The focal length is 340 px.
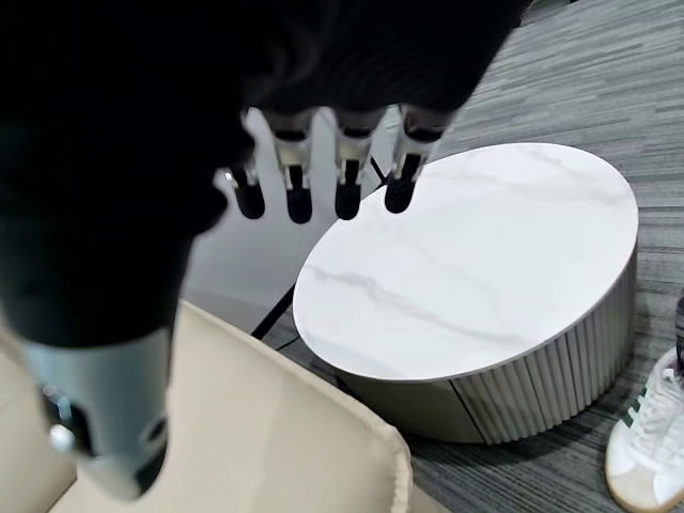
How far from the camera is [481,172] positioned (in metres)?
0.561

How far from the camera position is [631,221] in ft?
1.245

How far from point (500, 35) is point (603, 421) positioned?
2.102 ft

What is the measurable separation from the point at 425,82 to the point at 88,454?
0.337ft

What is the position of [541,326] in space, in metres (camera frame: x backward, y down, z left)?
(-0.363, 0.058, -0.231)

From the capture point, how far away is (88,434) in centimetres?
6.2

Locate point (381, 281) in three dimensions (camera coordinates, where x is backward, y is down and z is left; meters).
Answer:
(-0.530, 0.014, -0.087)

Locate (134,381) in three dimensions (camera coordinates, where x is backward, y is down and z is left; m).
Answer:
(-0.063, 0.020, 0.036)

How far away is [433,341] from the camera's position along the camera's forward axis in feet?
1.362

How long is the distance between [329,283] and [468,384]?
28.0cm

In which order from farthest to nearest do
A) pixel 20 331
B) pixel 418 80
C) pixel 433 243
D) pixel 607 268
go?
pixel 433 243 → pixel 607 268 → pixel 418 80 → pixel 20 331

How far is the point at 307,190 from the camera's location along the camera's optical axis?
177mm

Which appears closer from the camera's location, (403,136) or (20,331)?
(20,331)

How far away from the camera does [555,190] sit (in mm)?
461

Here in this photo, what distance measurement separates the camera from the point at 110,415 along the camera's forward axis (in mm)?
62

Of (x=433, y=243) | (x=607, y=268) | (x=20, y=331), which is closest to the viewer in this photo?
(x=20, y=331)

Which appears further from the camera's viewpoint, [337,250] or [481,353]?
[337,250]

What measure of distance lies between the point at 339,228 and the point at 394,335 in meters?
0.297

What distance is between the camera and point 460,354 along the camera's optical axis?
390 mm

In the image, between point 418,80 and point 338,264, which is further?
point 338,264

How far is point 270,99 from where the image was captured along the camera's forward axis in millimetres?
80

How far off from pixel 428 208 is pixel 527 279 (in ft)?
0.730
